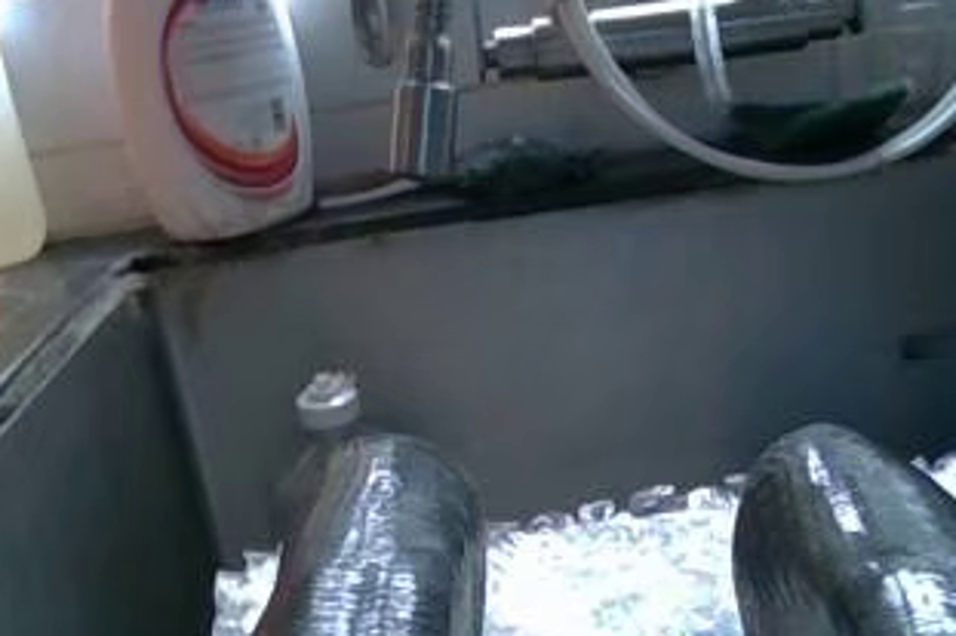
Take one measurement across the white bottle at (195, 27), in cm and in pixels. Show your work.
Actual span ≈ 8.2 cm
Opposite edges: (110, 42), (283, 12)
Span in the image = √((283 − 110)² + (42 − 12)²) = 176 px
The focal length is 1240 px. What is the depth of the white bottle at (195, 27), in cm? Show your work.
Depth = focal length × actual span / span in the image = 1240 × 8.2 / 176 = 57.8 cm
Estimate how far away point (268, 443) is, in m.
0.62
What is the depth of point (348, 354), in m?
0.61
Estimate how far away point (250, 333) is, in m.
0.61
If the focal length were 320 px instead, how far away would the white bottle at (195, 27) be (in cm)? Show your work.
Depth = focal length × actual span / span in the image = 320 × 8.2 / 176 = 14.9 cm
